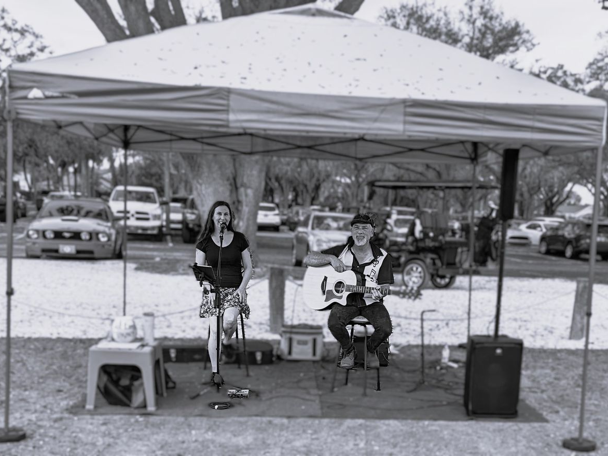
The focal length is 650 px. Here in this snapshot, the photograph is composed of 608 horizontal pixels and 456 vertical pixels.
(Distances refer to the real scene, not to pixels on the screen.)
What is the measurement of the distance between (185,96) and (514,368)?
9117 millimetres

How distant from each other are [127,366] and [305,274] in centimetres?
1196

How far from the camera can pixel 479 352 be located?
11604mm

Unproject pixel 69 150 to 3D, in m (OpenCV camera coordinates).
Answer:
(-28.56, -9.41, 79.73)

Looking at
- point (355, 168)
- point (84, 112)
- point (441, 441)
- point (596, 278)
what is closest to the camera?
point (84, 112)

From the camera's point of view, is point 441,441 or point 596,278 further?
point 596,278

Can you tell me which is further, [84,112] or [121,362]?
[121,362]

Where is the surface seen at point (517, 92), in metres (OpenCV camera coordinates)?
(1.61, -1.02, 4.92)

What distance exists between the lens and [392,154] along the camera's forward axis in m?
7.74

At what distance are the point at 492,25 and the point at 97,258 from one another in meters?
49.1

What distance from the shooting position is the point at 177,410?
40.4ft

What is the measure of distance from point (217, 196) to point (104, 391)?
34.2 ft

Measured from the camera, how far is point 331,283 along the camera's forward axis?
45.0 inches

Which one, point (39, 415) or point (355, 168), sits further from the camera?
point (355, 168)

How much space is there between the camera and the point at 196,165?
169 inches

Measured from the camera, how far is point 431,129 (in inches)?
212

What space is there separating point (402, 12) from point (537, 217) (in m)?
40.6

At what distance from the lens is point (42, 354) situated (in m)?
16.3

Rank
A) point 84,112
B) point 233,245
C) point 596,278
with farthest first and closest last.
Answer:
1. point 596,278
2. point 84,112
3. point 233,245

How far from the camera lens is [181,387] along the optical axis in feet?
44.7

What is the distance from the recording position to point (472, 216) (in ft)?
18.9

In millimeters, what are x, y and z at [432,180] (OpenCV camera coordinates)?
(579, -213, 2954)

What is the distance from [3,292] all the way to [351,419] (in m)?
16.9
